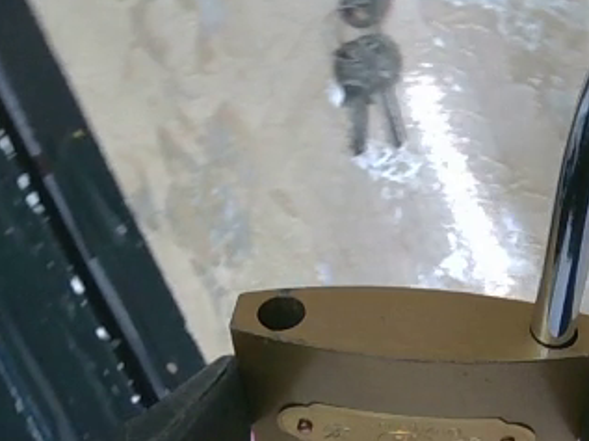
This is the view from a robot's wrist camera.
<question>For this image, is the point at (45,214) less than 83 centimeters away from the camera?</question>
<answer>Yes.</answer>
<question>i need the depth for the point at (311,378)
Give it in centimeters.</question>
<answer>Approx. 13.1 centimeters.</answer>
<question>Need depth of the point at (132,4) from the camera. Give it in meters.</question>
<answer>Approx. 0.304 meters.</answer>
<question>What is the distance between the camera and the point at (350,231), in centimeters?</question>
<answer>Approx. 28.5 centimeters.</answer>
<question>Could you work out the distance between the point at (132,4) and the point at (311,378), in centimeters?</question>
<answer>Approx. 21.4 centimeters.</answer>
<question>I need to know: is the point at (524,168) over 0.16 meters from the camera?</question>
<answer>Yes.</answer>
